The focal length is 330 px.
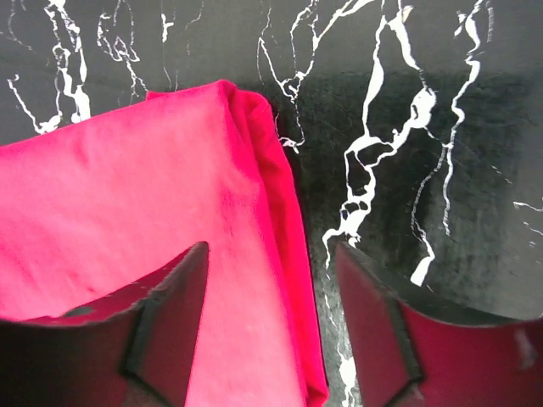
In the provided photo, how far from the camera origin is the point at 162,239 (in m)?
0.196

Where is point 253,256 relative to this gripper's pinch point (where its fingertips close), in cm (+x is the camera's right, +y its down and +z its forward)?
(-1.0, 0.7, 2.7)

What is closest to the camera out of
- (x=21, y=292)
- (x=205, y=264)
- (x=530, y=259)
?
(x=205, y=264)

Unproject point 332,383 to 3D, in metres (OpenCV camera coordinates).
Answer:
(0.038, 0.116, 0.217)

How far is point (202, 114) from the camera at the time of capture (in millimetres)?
159

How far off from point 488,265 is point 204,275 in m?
0.152

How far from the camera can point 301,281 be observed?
19.4 centimetres

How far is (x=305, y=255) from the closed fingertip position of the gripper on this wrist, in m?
0.053

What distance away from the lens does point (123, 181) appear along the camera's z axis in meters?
0.189

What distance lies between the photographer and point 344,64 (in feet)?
0.596

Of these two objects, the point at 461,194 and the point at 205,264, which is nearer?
the point at 205,264

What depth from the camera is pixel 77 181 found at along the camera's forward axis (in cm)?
19.8

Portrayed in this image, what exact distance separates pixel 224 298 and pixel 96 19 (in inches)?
7.77

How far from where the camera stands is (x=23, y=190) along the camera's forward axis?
0.211 m

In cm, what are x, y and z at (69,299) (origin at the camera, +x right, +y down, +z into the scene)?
(-13.7, 6.2, 22.0)

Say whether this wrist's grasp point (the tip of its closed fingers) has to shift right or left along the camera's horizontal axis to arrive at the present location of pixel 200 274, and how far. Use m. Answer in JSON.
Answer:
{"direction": "left", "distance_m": 0.029}

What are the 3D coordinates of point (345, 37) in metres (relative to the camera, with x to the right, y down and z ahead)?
(0.038, -0.092, 0.179)

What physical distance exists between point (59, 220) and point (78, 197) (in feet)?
0.085

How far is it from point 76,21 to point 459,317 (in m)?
0.271

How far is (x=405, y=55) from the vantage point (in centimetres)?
17.3

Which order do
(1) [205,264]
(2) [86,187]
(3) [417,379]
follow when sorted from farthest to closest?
(2) [86,187]
(1) [205,264]
(3) [417,379]

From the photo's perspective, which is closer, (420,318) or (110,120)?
(420,318)

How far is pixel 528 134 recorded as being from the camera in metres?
0.165

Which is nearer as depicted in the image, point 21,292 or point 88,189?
point 88,189

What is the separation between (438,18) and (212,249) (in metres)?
0.168

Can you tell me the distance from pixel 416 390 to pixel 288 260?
12.3 cm

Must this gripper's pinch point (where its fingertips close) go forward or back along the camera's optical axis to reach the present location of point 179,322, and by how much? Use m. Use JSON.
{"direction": "back", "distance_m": 0.043}
